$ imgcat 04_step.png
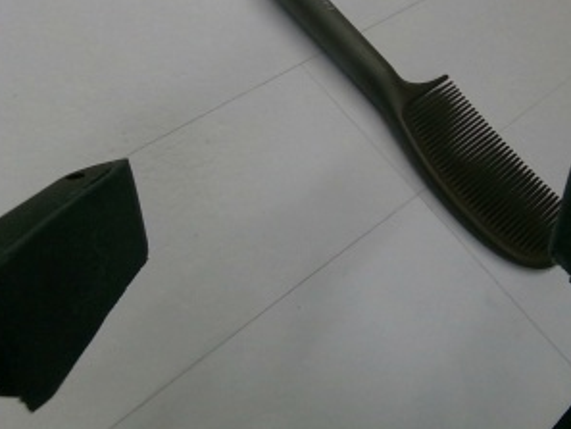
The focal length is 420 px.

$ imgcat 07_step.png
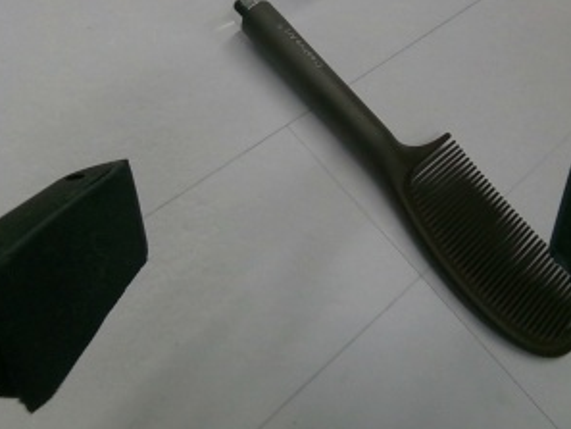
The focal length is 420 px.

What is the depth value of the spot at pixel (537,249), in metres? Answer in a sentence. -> It's about 0.18 m away.
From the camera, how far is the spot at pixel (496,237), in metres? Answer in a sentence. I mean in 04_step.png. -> It's about 0.18 m away.
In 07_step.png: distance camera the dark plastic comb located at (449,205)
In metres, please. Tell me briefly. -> Depth: 0.19 m.
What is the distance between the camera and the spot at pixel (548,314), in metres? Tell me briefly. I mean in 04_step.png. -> 0.18 m, roughly.
